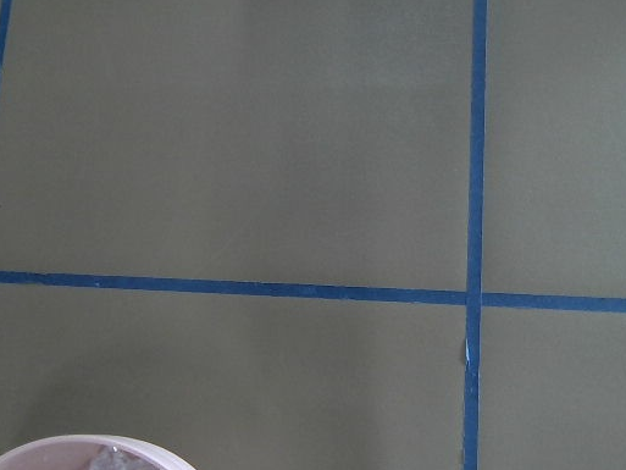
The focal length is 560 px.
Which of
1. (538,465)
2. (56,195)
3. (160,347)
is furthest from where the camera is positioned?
(56,195)

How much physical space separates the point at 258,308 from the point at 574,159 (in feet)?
0.853

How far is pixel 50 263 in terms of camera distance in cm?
46.0

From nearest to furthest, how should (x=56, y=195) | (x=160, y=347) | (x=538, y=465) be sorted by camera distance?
(x=538, y=465), (x=160, y=347), (x=56, y=195)

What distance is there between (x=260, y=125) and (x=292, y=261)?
4.43 inches

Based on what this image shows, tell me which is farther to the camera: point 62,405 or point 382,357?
point 62,405

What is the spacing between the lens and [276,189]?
441 mm

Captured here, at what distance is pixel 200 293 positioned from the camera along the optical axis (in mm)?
438

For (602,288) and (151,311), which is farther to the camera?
(151,311)

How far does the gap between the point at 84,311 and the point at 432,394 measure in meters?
0.275

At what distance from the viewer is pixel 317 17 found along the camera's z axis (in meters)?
0.455

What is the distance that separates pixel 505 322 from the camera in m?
0.402

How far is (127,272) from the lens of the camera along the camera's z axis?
450mm

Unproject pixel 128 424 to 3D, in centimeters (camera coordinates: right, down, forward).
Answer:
(-14.0, 14.4, 43.2)

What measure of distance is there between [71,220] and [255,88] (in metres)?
0.183

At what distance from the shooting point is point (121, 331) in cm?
44.4

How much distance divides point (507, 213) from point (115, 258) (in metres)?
0.305

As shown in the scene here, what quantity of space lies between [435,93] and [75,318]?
332 millimetres

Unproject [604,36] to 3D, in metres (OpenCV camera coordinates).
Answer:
(0.220, -0.150, 0.420)

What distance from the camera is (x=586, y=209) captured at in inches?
15.93

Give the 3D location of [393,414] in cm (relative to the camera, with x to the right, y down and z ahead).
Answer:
(5.8, 12.9, 40.5)

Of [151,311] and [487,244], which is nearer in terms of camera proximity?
[487,244]

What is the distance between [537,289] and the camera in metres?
0.402
